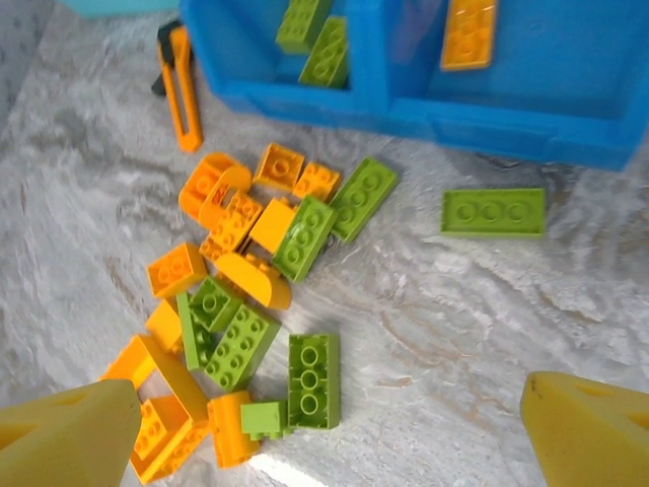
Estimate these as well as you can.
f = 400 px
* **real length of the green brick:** 6.4 cm
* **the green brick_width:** 3.6 cm
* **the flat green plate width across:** 3.2 cm
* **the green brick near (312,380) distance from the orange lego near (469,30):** 27.8 cm
